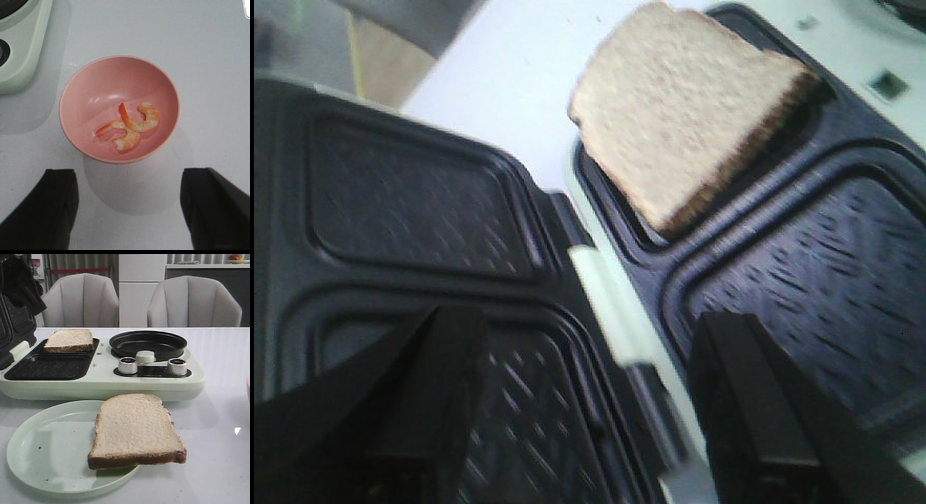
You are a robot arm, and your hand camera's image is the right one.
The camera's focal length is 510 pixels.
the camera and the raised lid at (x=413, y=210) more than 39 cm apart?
No
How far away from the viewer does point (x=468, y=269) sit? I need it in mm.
251 mm
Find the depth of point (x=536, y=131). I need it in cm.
47.9 cm
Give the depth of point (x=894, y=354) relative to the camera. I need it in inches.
7.8 in
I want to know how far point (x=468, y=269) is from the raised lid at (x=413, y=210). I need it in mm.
40 mm
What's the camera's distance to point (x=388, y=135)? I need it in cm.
27.7 cm
